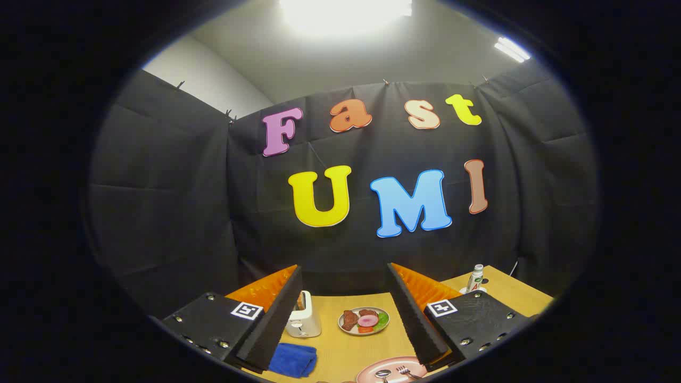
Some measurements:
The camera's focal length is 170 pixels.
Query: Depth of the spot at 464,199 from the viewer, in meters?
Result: 0.691 meters.
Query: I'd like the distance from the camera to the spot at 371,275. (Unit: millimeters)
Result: 714 millimeters.
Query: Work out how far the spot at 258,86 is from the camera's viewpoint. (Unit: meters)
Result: 1.272 meters.
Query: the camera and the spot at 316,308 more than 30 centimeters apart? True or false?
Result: True.
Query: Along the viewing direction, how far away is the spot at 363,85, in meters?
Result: 0.747 meters.
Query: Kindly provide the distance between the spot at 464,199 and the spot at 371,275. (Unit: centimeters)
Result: 61.6 centimeters.
